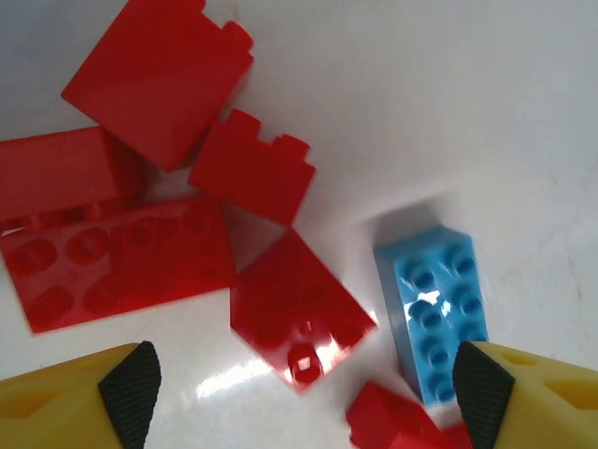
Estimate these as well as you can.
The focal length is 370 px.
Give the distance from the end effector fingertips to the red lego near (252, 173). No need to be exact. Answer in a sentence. The red lego near (252, 173) is located 5 cm from the end effector's fingertips.
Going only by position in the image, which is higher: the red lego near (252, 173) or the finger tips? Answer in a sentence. The red lego near (252, 173) is higher in the image.
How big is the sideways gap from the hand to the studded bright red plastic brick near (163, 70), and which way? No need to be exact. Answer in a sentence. The left/right gap between the gripper fingers and the studded bright red plastic brick near (163, 70) measures 4 cm to the left.
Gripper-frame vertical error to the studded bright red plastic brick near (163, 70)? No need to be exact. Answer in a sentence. In the wrist view, the vertical jog that puts the tool tip in line with the studded bright red plastic brick near (163, 70) is 7 cm up.
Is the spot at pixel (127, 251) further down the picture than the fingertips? No.
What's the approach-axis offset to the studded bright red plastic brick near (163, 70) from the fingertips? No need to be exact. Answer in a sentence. The approach-axis offset between the TCP and the studded bright red plastic brick near (163, 70) is 3 cm.
